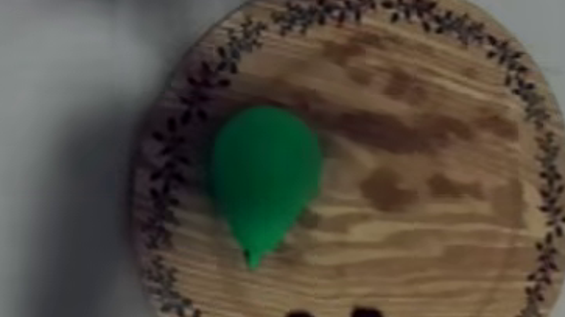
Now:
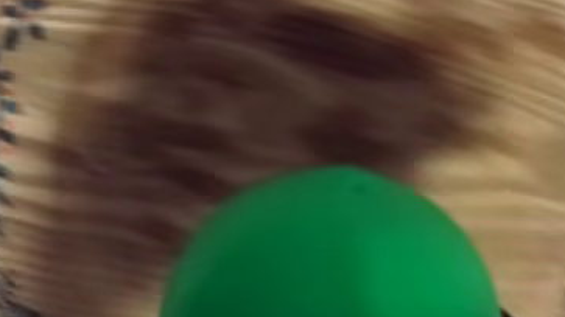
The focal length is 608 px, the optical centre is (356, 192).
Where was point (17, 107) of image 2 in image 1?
[187, 160]
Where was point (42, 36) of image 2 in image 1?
[205, 117]
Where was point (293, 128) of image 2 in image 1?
[352, 181]
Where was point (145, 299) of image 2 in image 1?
[257, 290]
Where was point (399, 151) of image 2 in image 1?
[413, 195]
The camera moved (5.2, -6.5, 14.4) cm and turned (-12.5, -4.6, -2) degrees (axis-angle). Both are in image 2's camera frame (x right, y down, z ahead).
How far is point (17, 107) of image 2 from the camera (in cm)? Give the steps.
Match in image 1: (187, 160)
Lens distortion: too large to triangulate
Depth ≈ 19.2 cm
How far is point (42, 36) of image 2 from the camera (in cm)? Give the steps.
Match in image 1: (205, 117)
Lens distortion: too large to triangulate
Depth ≈ 18.8 cm
